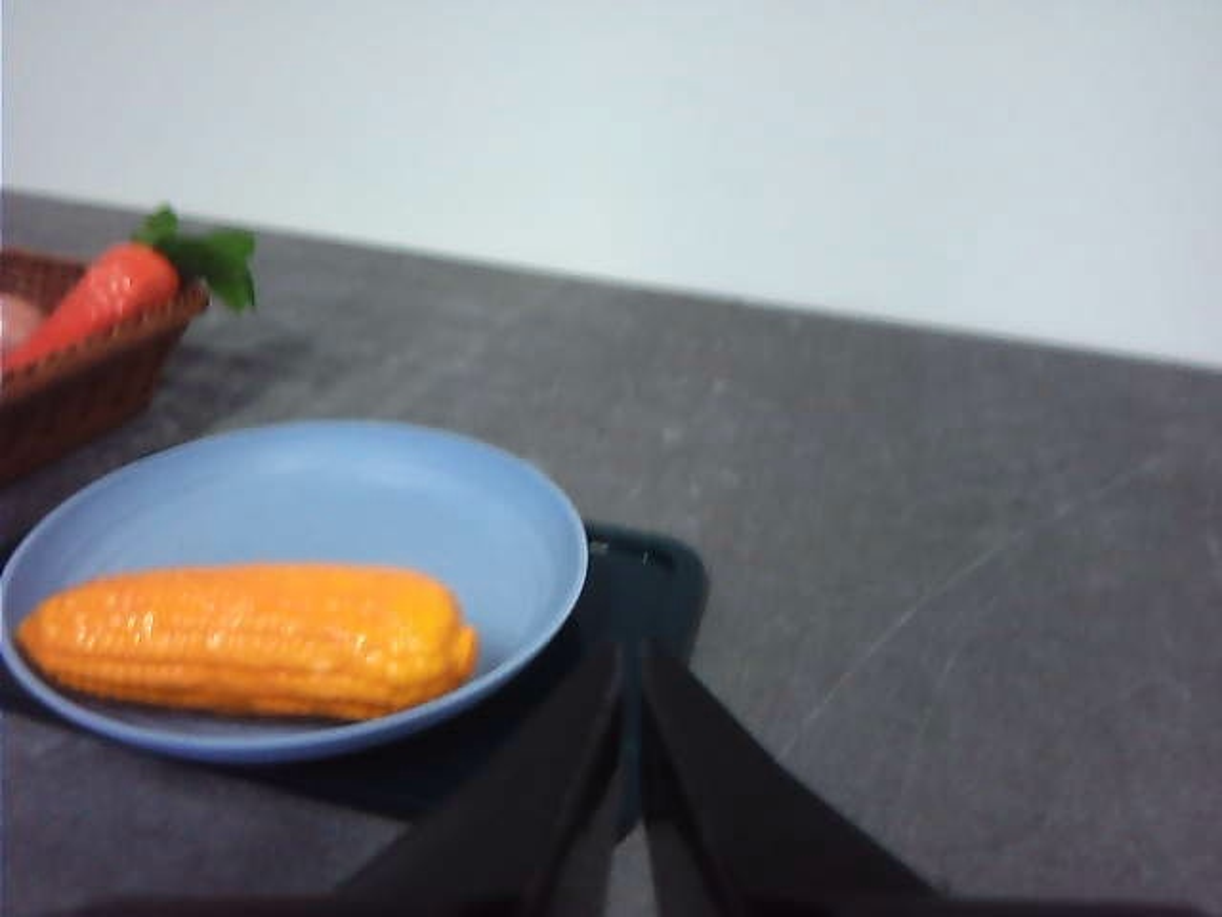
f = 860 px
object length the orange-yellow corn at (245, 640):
14 centimeters
